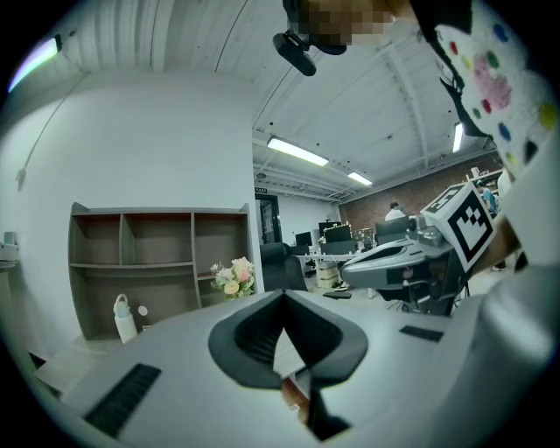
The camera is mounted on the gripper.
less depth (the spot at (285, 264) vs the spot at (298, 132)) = spot at (285, 264)
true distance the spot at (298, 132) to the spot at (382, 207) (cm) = 375
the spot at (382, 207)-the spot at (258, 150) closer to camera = spot at (258, 150)
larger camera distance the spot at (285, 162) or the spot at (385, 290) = spot at (285, 162)
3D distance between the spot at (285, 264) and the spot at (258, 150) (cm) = 207
